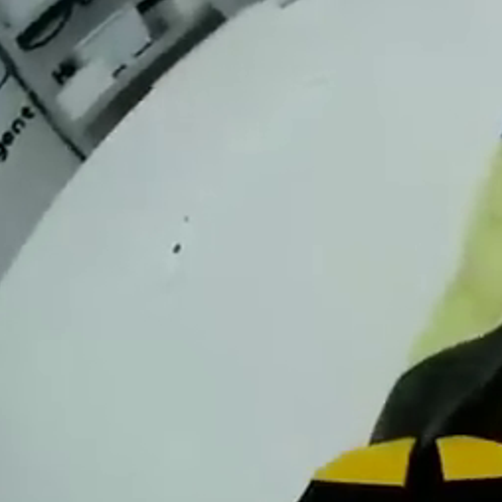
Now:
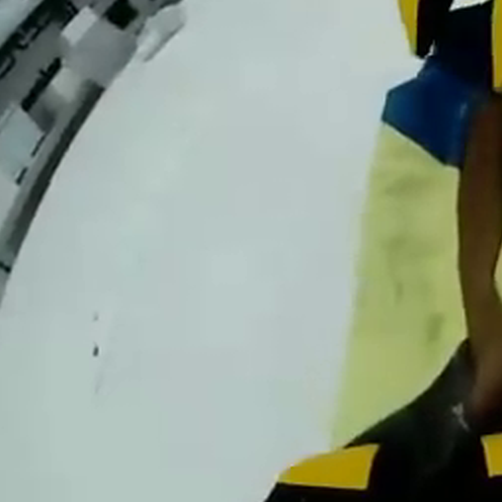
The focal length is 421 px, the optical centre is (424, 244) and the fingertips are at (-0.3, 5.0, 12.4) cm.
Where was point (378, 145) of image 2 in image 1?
[495, 157]
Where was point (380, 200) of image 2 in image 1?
[484, 206]
